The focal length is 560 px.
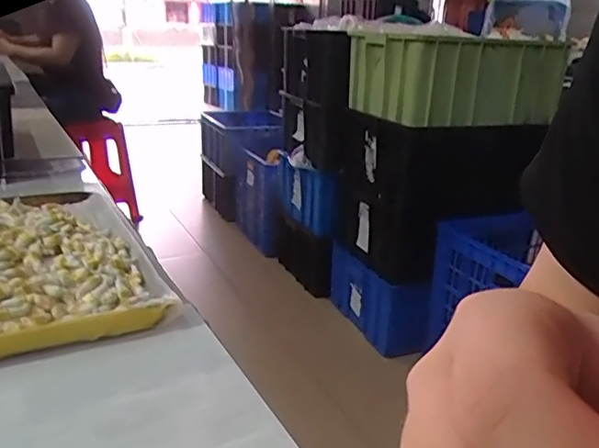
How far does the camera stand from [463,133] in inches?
59.97

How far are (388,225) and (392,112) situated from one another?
31.7 centimetres

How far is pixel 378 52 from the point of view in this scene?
1572 mm

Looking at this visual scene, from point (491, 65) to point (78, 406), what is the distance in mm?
1478

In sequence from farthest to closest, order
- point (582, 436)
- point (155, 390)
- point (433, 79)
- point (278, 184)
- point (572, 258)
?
1. point (278, 184)
2. point (433, 79)
3. point (572, 258)
4. point (155, 390)
5. point (582, 436)

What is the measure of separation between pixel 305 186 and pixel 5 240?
5.415 ft

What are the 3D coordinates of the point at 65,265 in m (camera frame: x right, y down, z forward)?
(-0.148, 0.026, 0.355)

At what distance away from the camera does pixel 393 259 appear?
159.1 cm

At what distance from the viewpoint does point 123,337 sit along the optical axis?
295 millimetres

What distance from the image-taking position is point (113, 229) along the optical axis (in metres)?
0.423

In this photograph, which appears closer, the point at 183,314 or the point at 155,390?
the point at 155,390

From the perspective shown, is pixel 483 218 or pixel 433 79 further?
pixel 483 218

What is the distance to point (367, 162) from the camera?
1.684 meters

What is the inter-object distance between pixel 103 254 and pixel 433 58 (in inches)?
48.57

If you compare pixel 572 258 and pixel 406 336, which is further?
pixel 406 336

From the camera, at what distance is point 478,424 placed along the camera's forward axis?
0.096 meters

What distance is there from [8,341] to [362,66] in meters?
1.547

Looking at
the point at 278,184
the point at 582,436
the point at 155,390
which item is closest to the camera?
the point at 582,436

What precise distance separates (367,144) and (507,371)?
162.1cm

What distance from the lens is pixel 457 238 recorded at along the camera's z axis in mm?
1553

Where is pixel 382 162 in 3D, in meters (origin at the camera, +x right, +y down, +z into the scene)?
(0.238, -0.175, 1.611)

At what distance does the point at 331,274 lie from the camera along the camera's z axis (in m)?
2.033

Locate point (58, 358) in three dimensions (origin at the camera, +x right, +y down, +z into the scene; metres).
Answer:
(-0.119, 0.066, 0.277)
